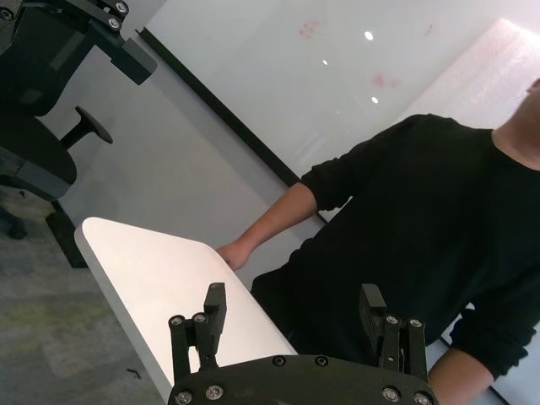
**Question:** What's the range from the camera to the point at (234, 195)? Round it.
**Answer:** 147 centimeters.

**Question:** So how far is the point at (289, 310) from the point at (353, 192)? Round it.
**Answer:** 33 centimeters.

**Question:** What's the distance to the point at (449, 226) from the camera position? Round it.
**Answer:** 64 centimeters.

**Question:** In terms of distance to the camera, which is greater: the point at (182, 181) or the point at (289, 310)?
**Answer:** The point at (182, 181).

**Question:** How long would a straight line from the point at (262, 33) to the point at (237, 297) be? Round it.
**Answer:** 132 centimeters.

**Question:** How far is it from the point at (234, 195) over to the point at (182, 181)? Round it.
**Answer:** 29 centimeters.

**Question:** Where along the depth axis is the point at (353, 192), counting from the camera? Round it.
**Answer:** 83 centimeters.

